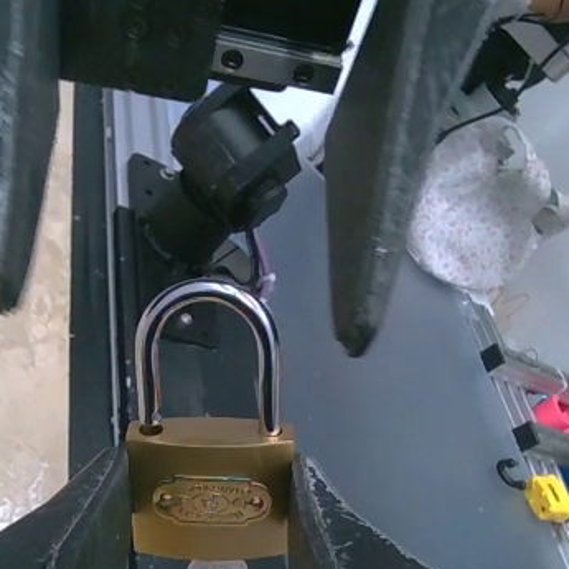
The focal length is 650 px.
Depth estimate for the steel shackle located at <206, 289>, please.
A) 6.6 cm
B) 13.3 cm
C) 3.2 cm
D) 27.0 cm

B

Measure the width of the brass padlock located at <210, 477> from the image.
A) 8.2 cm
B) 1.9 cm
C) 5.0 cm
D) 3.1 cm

D

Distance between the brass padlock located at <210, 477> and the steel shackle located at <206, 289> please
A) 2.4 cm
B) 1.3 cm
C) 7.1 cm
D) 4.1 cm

D

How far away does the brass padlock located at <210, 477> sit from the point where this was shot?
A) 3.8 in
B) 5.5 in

B

